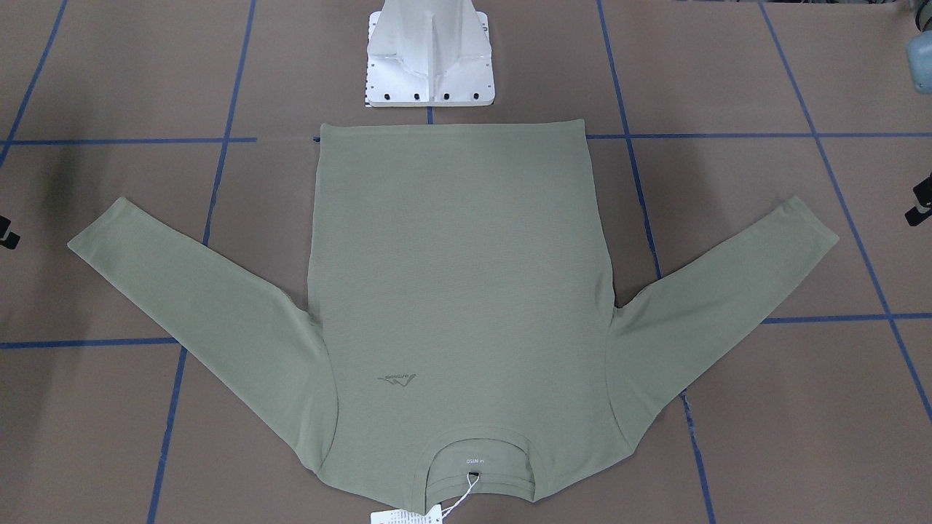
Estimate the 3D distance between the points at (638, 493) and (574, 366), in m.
0.206
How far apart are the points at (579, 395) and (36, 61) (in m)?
1.257
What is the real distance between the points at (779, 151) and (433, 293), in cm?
76.4
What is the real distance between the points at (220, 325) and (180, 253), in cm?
15.7
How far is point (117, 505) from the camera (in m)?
0.706
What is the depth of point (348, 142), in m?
0.972
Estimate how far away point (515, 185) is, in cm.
95.9
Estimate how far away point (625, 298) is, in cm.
87.2
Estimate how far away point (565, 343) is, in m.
0.832
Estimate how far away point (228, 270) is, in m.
0.855
